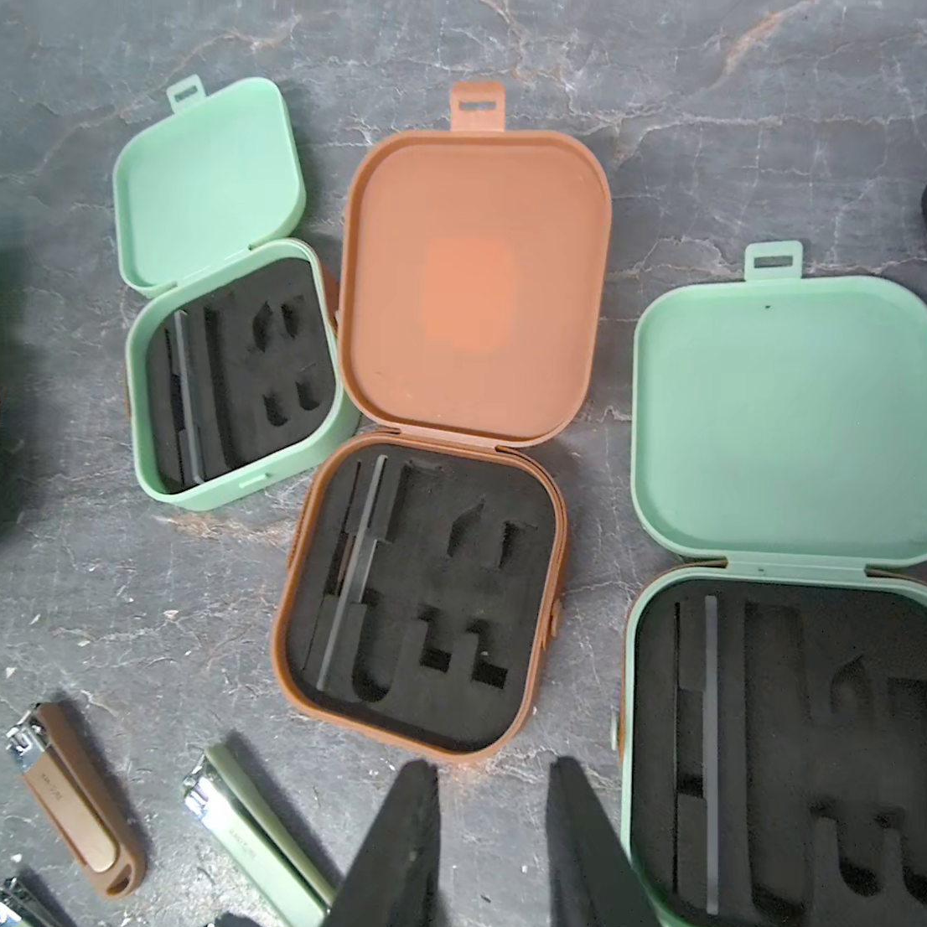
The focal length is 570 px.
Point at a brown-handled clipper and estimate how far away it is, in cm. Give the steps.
Position in the image: (45, 746)
Edges: (25, 715), (130, 891)
Size in pixels = √((130 - 25)² + (891 - 715)²) = 205 px
Physical size ≈ 8.5 cm
Distance from the camera = focal length · physical size / size in pixels = 570 · 8.5 / 205 = 23.6 cm
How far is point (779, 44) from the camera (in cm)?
26.5
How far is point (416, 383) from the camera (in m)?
0.23
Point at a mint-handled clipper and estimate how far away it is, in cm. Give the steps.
Position in the image: (224, 802)
Edges: (235, 862), (282, 825)
Size in pixels = √((282 - 235)² + (862 - 825)²) = 60 px
Physical size ≈ 2.4 cm
Distance from the camera = focal length · physical size / size in pixels = 570 · 2.4 / 60 = 22.8 cm
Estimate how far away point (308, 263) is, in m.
0.28
